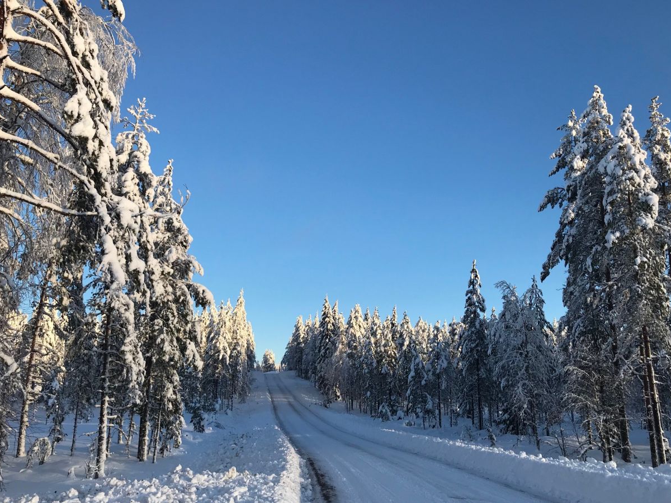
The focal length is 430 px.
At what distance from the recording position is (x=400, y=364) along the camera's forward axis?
194 feet

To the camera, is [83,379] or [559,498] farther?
[83,379]

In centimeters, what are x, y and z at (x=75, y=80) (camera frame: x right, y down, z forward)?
(-402, -265, 666)

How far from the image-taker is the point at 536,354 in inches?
1209

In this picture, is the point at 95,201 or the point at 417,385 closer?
the point at 95,201

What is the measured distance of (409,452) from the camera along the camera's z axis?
20.0 m

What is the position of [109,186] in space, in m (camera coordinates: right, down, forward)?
(-3.69, -1.06, 7.04)

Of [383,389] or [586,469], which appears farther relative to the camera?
[383,389]

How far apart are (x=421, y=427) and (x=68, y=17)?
165 feet

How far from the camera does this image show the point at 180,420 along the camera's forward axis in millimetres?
24975

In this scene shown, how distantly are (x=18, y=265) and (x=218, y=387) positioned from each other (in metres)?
63.2

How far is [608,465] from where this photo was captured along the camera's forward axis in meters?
12.3

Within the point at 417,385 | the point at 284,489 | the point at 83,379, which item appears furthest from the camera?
the point at 417,385

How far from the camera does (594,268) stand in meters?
20.5

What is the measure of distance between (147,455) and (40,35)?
24.4 meters

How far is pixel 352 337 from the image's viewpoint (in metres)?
75.2

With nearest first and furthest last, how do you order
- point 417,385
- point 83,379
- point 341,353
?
point 83,379 → point 417,385 → point 341,353

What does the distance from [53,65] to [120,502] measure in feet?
28.4

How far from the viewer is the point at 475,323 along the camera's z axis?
130 feet

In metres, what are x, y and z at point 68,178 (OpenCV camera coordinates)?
(-4.86, -1.34, 7.84)

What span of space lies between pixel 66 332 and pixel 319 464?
395 inches

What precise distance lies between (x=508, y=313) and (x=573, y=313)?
461 inches

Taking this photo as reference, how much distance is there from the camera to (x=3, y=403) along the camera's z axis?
6.72 metres
